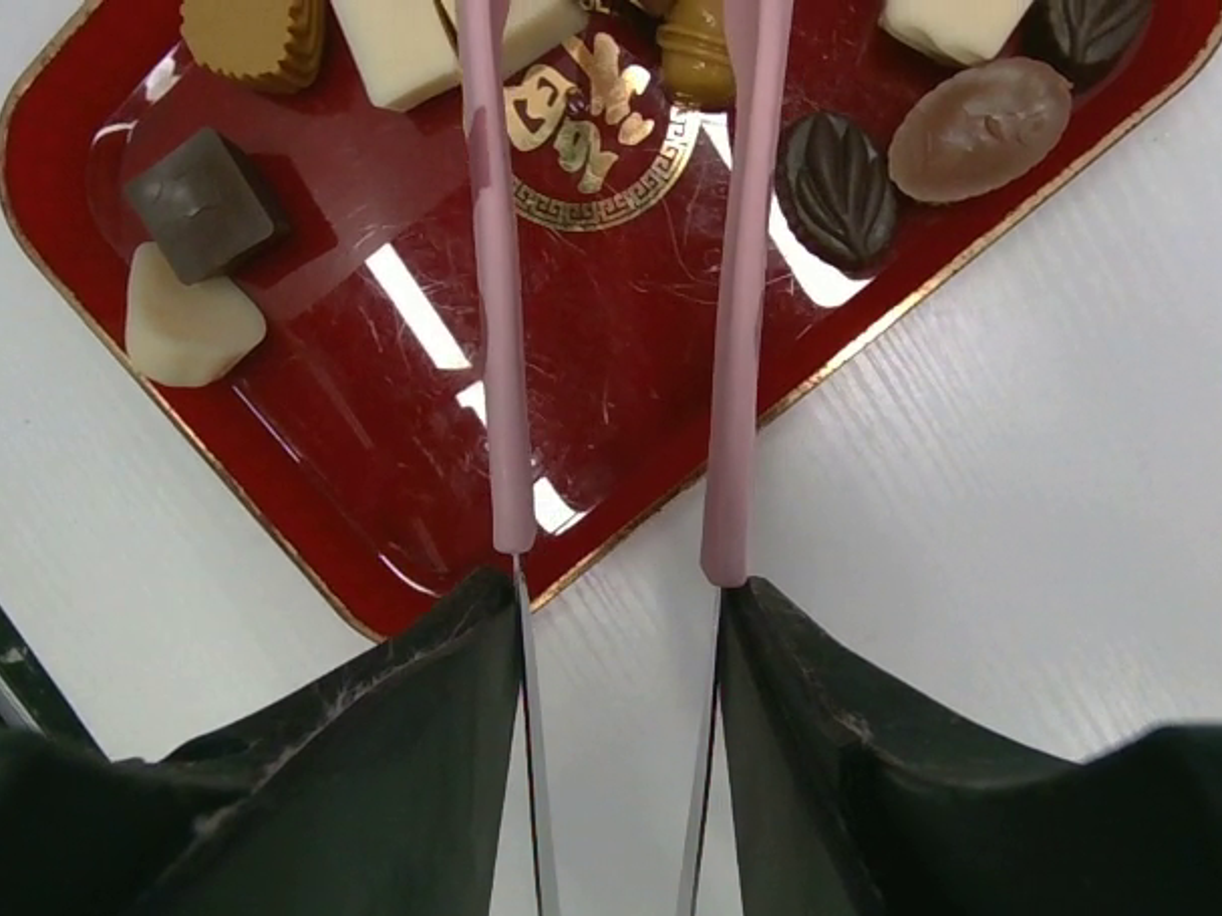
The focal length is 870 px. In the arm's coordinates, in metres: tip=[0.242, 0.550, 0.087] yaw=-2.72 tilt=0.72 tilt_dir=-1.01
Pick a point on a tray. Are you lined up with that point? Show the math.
Tray: pixel (341, 433)
Where the gripper would land if lowered straight down: (651, 518)
Gap right in the picture ≈ -0.080 m
Gap up in the picture ≈ 0.017 m
Picture right, in the arm's axes = (cos(yaw), sin(yaw)) = (cos(-2.72), sin(-2.72)) = (-0.912, -0.409)
Picture up, in the arm's axes = (-sin(yaw), cos(yaw)) = (0.409, -0.912)
Move = gap right × picture right + gap up × picture up = -0.080 × (-0.912, -0.409) + 0.017 × (0.409, -0.912) = (0.080, 0.017) m
Goal = tip + move = (0.242, 0.550) + (0.080, 0.017) = (0.322, 0.567) m
Distance to move = √(0.080² + 0.017²) = 0.082 m
Lined up (within 0.02 m)? 0.082 ≥ 0.02, so no
